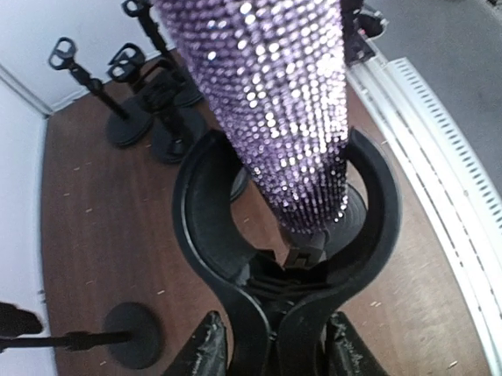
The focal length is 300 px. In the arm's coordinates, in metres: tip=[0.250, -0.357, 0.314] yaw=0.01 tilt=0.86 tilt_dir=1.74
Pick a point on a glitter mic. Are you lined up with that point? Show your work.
Glitter mic: at (252, 21)
Spot straight below the gripper: (276, 327)
Gap right in the image ≈ 0.010 m (measured parallel to the ground, though from here the point appears left of the landing spot)
Gap up in the image ≈ 0.051 m
Image right, in the arm's axes = (cos(yaw), sin(yaw)) = (cos(0.01), sin(0.01)) = (1.000, 0.010)
Image up, in the arm's axes = (-sin(yaw), cos(yaw)) = (-0.010, 1.000)
Move = gap right × image right + gap up × image up = 0.010 × (1.000, 0.010) + 0.051 × (-0.010, 1.000) = (0.009, 0.051) m
New position = tip + move = (0.250, -0.357) + (0.009, 0.051) = (0.259, -0.306) m
Length of the move = √(0.009² + 0.051²) = 0.052 m
Lined up (within 0.02 m)? 0.052 ≥ 0.02, so no
